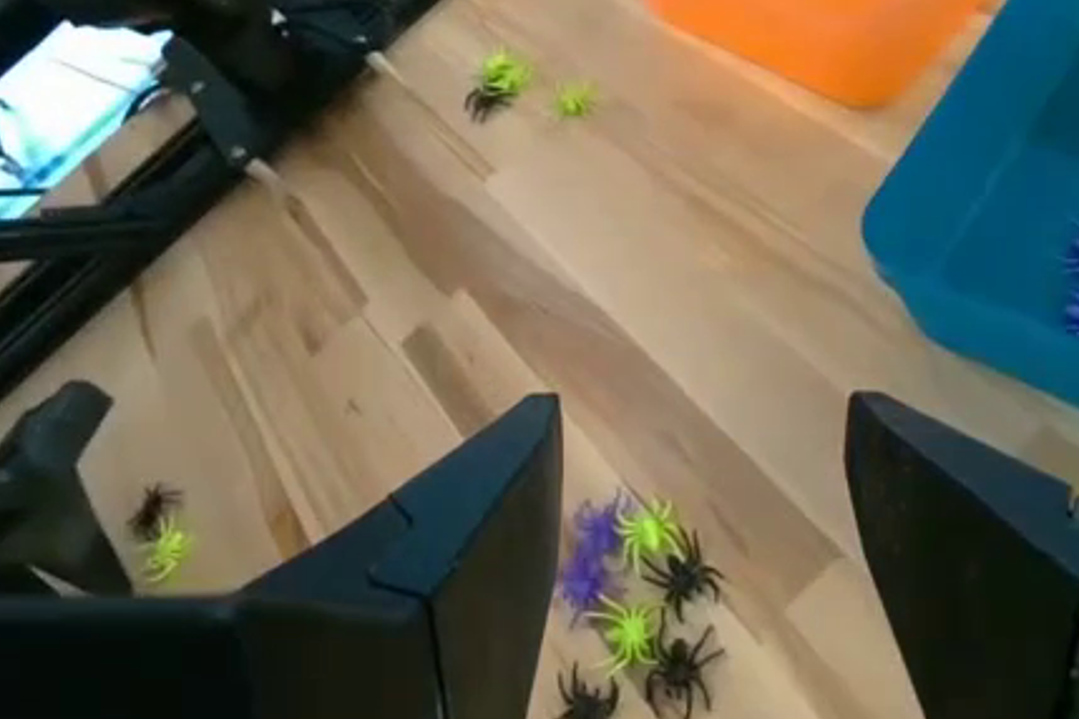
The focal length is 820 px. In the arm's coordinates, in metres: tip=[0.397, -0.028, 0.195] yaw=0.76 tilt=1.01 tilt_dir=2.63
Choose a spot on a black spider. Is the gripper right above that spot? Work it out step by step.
Black spider: pixel (587, 700)
Going straight down, the gripper lands at: (937, 657)
Error right in the image ≈ -0.126 m
Error up in the image ≈ -0.007 m
Image right, in the arm's axes = (cos(yaw), sin(yaw)) = (cos(0.76), sin(0.76)) = (0.725, 0.689)
Image up, in the arm's axes = (-sin(yaw), cos(yaw)) = (-0.689, 0.725)
Move = error right × image right + error up × image up = -0.126 × (0.725, 0.689) + (-0.007) × (-0.689, 0.725) = (-0.087, -0.092) m
New position = tip + move = (0.397, -0.028) + (-0.087, -0.092) = (0.310, -0.120) m
Distance to move = √((-0.087)² + (-0.092)²) = 0.127 m
Lined up (within 0.02 m)? 0.127 ≥ 0.02, so no
